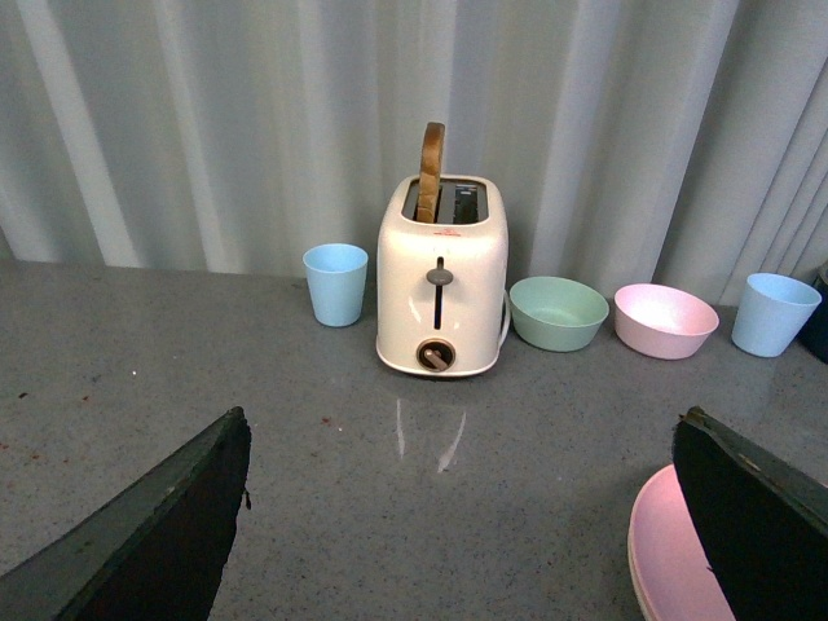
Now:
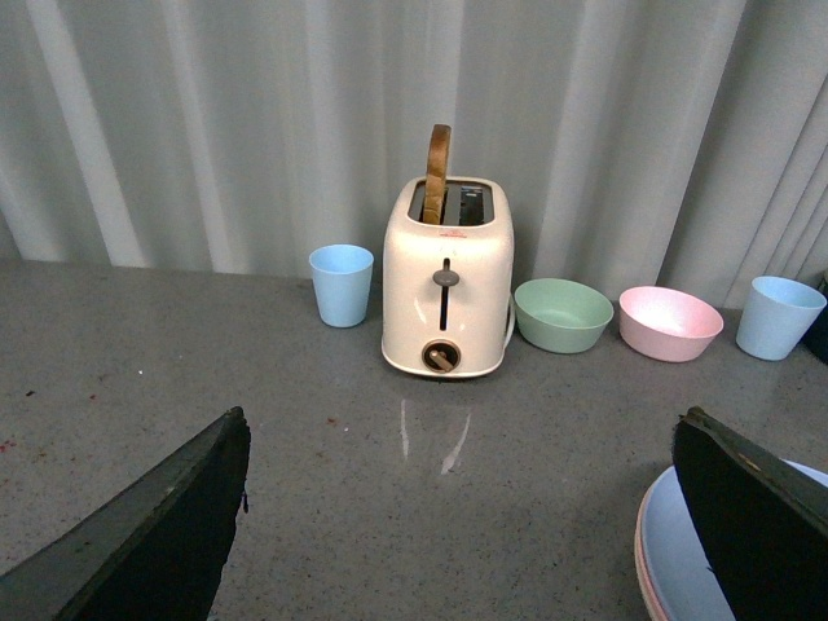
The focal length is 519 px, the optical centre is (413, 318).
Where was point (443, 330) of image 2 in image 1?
[437, 329]
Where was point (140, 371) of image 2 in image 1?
[134, 372]
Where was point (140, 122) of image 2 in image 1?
[132, 121]
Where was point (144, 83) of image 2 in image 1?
[136, 82]
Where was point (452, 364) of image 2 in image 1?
[446, 363]
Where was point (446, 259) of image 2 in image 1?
[440, 258]
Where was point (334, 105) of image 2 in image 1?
[327, 103]
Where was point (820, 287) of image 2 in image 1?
[815, 284]
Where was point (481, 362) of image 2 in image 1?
[476, 361]
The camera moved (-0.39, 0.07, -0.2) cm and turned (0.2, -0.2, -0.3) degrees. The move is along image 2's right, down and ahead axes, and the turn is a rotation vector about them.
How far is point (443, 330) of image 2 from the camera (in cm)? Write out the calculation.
Same point in image 1: (437, 329)
Lens distortion: small
Without the rotation = (437, 329) rotated by (-0.2, 0.2, 0.3) degrees = (439, 331)
Disparity in x = 439 − 443 = -4 px, too small to triangulate
Depth by eye ≈ 51.2 cm
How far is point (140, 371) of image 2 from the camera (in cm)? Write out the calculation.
Same point in image 1: (134, 372)
Lens distortion: small
Without the rotation = (134, 372) rotated by (-0.2, 0.2, 0.3) degrees = (136, 372)
Disparity in x = 136 − 140 = -4 px, too small to triangulate
Depth by eye ≈ 56.2 cm
